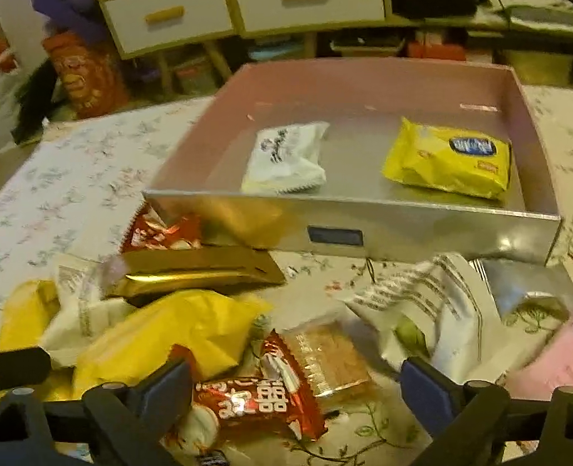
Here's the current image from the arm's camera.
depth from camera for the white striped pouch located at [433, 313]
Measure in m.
Roughly 0.161 m from the viewpoint.

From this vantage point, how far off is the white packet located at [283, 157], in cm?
Close to 29.4 cm.

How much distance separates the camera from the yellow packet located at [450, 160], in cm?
The yellow packet located at [450, 160] sits about 25.2 cm away.

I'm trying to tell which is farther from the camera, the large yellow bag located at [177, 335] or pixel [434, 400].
That would be the large yellow bag located at [177, 335].

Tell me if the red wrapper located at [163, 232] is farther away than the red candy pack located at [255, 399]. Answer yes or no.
yes

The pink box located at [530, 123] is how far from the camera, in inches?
The camera is 9.6 in from the pink box located at [530, 123].

